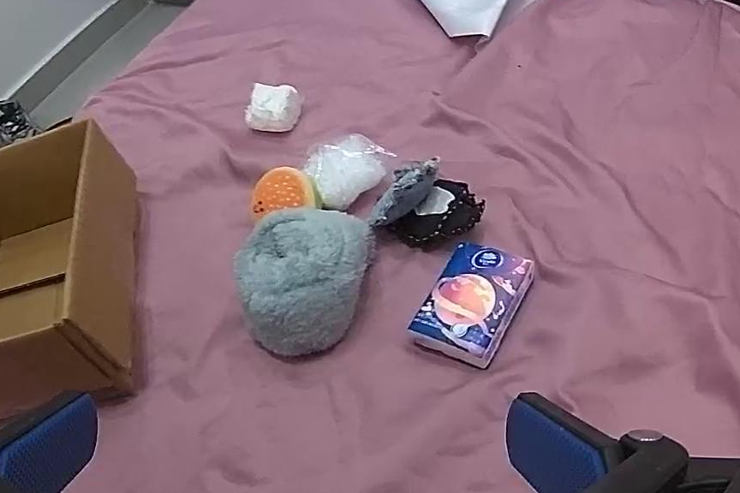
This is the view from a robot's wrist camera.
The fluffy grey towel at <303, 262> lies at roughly 37cm from the camera.
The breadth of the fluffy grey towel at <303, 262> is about 8cm.
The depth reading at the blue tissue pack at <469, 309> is 36cm.
